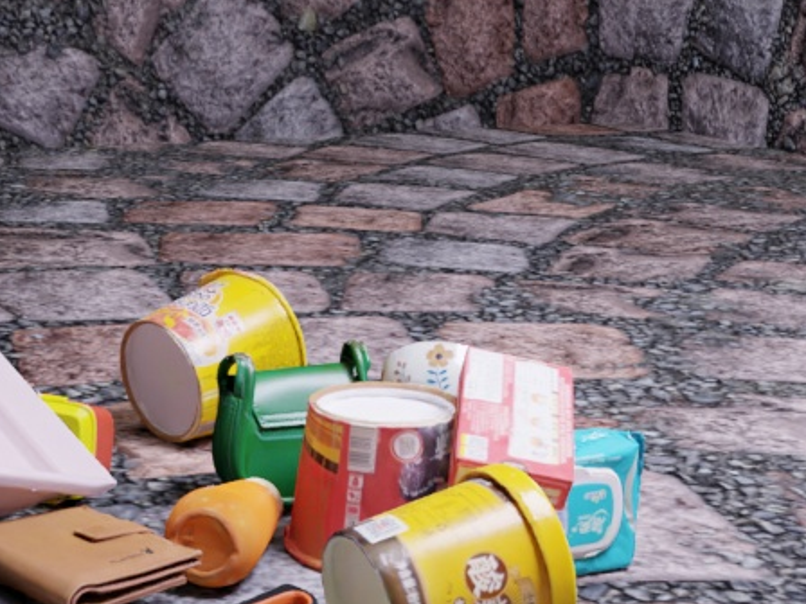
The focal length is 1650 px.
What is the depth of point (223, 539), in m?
1.103
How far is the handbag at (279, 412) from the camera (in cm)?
124.7
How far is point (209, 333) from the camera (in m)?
1.349
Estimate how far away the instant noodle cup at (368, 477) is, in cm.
115.4
